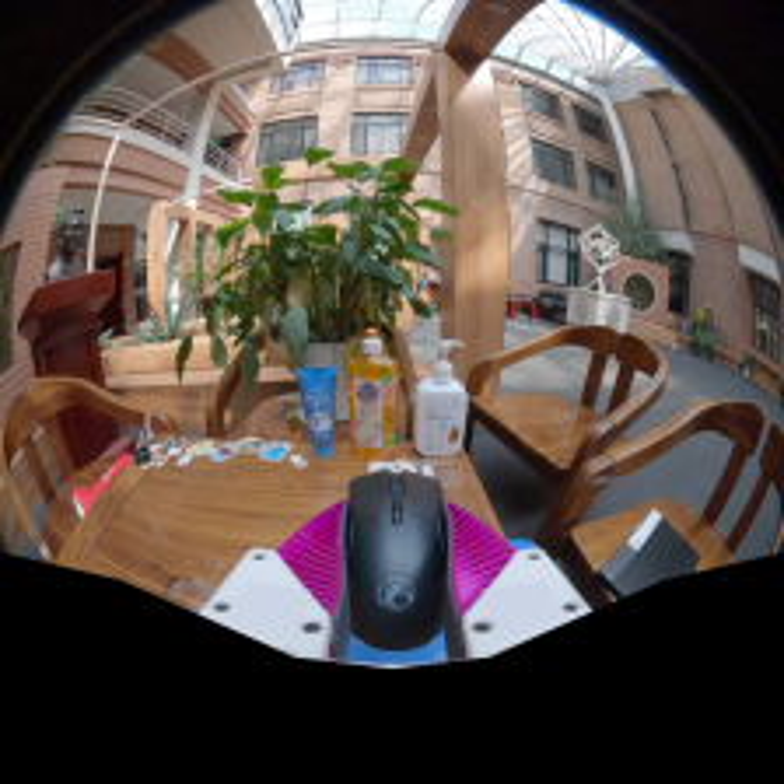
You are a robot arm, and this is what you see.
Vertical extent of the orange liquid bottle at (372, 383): 193 mm
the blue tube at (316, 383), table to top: 151 mm
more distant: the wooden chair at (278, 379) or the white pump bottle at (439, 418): the wooden chair
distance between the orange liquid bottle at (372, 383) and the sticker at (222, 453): 329 mm
